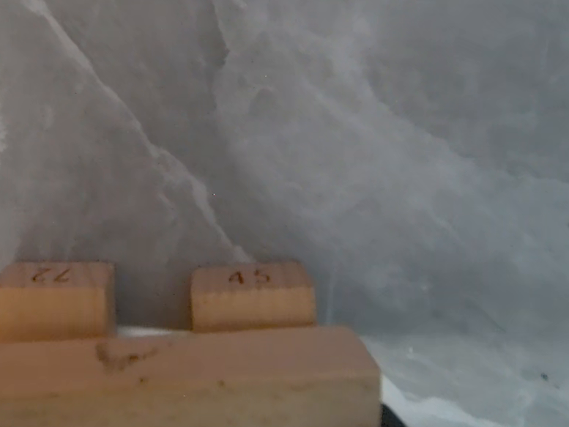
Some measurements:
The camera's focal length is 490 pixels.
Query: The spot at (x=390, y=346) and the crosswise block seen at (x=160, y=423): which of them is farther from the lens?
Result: the spot at (x=390, y=346)
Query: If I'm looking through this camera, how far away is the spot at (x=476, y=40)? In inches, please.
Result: approx. 4.5 in
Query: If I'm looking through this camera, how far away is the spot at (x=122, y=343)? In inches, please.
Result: approx. 3.5 in
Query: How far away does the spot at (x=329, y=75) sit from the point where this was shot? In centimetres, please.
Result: approx. 10.9 cm
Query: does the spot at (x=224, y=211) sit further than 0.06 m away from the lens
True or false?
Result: true
